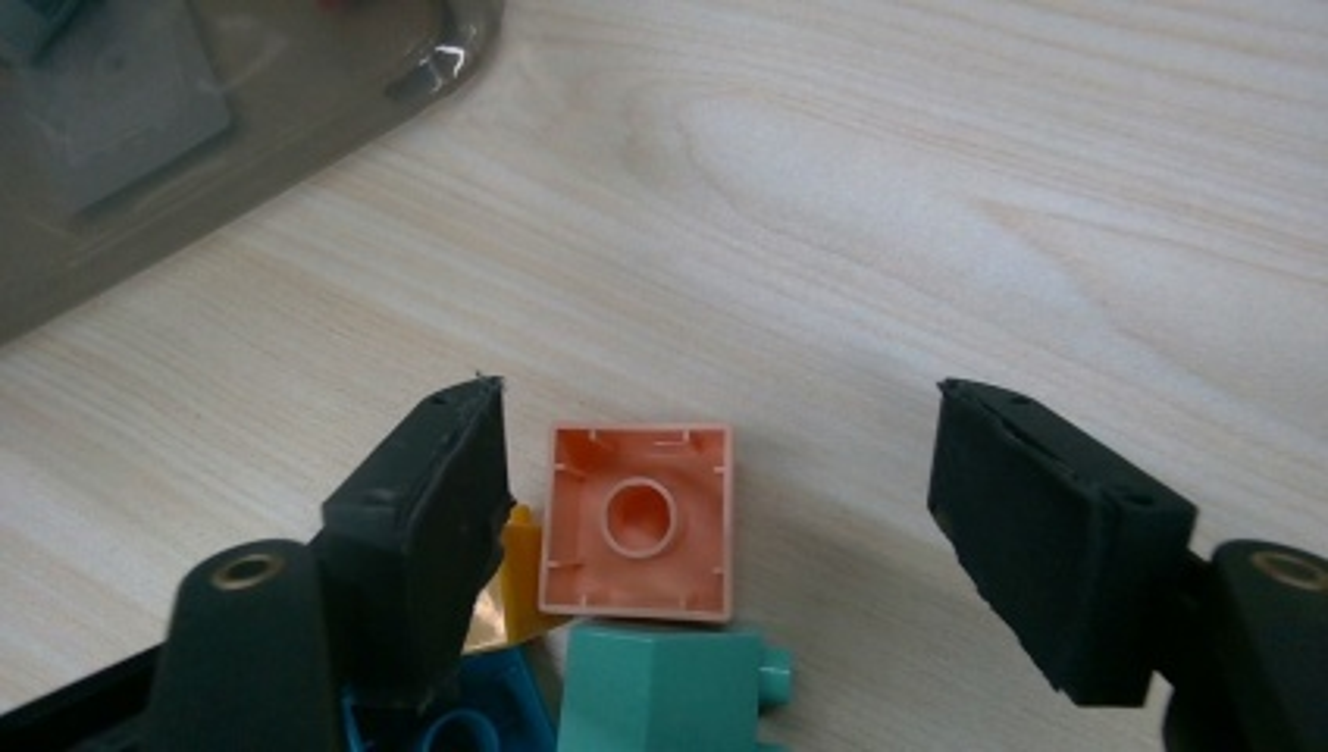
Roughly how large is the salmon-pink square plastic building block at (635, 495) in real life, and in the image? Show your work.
Real size ≈ 3.1 cm
Edges: (635, 427), (635, 615)
Apparent size = 615 - 427 = 188 px
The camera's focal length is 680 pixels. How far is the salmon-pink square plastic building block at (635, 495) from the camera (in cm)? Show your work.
Distance from the camera = focal length * real size / apparent size = 680 * 3.1 / 188 = 11.2 cm
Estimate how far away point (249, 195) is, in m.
0.17
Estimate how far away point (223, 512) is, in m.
0.15
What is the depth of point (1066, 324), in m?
0.13
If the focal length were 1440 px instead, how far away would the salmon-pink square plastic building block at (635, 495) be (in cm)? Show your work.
Distance from the camera = focal length * real size / apparent size = 1440 * 3.1 / 188 = 23.7 cm
